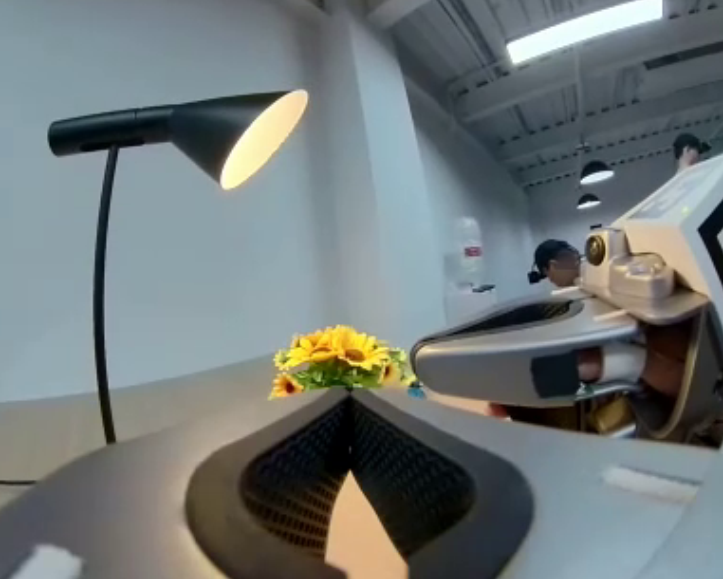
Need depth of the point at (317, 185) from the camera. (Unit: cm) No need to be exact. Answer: About 147 centimetres
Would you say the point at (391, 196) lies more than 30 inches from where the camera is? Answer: Yes
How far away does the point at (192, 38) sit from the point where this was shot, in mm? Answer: About 858 millimetres
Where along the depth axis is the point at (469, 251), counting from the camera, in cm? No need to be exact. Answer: About 200 centimetres
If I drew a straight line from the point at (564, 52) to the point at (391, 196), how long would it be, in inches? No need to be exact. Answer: About 159 inches
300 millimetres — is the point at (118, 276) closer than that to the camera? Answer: No
